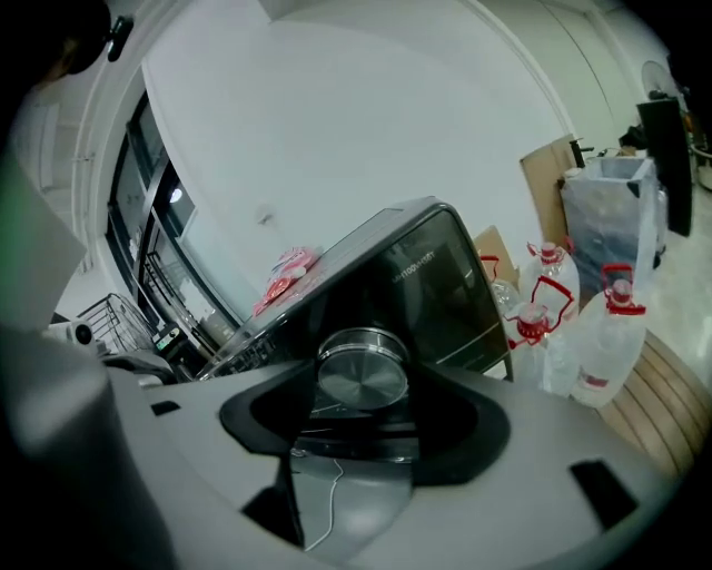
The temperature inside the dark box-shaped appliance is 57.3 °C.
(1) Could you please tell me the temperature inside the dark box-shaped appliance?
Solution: The temperature inside the appliance is 57.3 °C.
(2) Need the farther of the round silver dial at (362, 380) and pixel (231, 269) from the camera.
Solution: Pixel (231, 269)
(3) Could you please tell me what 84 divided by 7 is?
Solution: It is 12
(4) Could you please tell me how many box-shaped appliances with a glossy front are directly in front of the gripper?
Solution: Just one
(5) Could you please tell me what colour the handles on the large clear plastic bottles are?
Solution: The handles on the bottles are red.
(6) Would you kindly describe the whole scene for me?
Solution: A gripper is positioned in front of a dark, glossy box-shaped appliance, with a round metallic knob between its fingers. Large clear plastic bottles with handles stand to the right, near a bin-like container and some cardboard. A plain white wall fills the background, with dark-framed glass on the left.
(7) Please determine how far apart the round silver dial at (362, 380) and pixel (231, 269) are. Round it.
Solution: 172 cm
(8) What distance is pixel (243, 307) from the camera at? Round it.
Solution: 149 cm
